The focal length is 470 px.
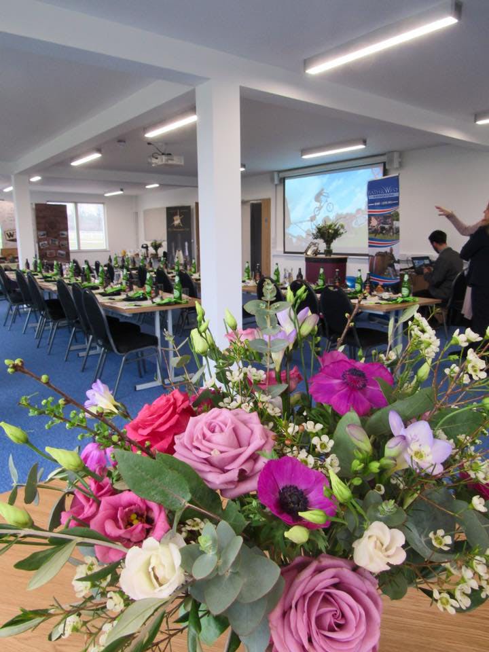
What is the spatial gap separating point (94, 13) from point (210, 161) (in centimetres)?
126

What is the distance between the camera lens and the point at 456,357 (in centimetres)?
57

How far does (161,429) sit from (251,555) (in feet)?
0.60

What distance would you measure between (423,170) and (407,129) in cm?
306

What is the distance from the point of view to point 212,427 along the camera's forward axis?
484 mm

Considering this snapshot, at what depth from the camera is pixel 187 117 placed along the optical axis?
201 inches

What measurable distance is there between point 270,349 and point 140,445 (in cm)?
19

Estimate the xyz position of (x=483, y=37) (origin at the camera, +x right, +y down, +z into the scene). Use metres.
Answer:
(1.87, -2.25, 3.67)

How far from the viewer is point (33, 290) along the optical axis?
5938mm

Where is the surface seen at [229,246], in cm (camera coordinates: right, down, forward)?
(-12, -67, 398)

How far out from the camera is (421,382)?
0.59m

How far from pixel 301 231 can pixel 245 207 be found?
7.55 feet

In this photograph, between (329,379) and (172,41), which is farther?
(172,41)

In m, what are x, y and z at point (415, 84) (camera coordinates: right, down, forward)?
(1.75, -2.47, 4.82)

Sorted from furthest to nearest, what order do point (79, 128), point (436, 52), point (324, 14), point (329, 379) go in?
1. point (79, 128)
2. point (436, 52)
3. point (324, 14)
4. point (329, 379)

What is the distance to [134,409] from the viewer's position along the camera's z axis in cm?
378

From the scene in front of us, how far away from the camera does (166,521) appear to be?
1.45ft

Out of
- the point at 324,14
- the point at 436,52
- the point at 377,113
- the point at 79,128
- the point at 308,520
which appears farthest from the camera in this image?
the point at 79,128

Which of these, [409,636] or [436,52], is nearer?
[409,636]

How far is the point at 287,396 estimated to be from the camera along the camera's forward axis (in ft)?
2.06

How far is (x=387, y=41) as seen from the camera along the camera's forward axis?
3473 millimetres

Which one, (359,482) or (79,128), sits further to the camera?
(79,128)

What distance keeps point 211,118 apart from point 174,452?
373 cm
